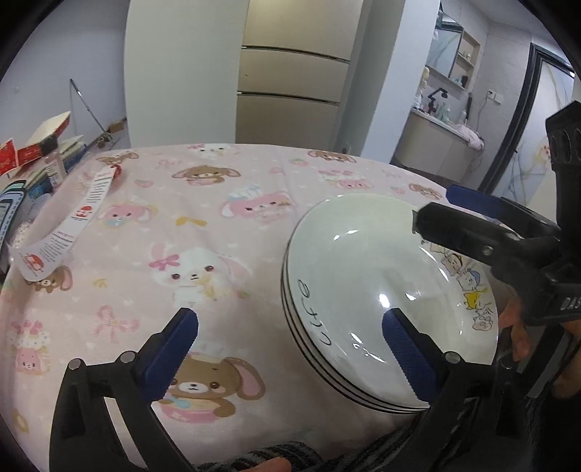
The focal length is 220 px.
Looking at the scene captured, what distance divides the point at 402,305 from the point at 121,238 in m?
0.286

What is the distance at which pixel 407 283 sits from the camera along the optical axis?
191 millimetres

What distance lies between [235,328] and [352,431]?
0.377 ft

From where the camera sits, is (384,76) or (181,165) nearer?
(181,165)

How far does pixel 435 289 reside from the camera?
0.602ft

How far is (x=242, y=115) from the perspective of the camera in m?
0.965

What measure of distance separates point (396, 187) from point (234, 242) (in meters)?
0.307

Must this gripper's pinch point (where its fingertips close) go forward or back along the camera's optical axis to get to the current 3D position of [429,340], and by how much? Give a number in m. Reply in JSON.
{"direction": "back", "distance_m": 0.057}

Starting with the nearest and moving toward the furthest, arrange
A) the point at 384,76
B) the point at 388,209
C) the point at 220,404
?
1. the point at 220,404
2. the point at 388,209
3. the point at 384,76

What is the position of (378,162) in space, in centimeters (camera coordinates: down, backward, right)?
(-17.8, -43.1, 19.1)

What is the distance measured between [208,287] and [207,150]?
27.3 centimetres

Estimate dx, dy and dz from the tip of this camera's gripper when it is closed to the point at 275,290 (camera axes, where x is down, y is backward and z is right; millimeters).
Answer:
(3, -51, -12)

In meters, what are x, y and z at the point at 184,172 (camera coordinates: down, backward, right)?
(-0.107, -0.289, -0.154)

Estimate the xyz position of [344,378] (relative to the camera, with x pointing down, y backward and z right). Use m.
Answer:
(0.067, -0.095, 0.027)

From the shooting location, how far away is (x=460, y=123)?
1.361 meters

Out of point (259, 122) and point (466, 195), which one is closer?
point (466, 195)

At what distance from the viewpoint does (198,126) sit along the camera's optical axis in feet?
4.662

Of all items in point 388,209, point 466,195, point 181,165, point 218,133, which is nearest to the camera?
point 466,195

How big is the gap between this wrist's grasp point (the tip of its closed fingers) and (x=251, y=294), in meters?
0.055

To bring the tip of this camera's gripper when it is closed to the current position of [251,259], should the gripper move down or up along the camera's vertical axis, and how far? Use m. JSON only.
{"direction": "up", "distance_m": 0.022}

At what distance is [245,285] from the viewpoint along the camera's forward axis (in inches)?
7.12

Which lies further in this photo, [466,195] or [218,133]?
[218,133]

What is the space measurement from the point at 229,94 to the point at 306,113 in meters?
0.711

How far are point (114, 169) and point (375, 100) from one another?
1.346m

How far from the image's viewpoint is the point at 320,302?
0.491 ft

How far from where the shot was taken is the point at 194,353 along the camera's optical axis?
134 millimetres

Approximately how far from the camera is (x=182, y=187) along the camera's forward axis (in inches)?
10.27
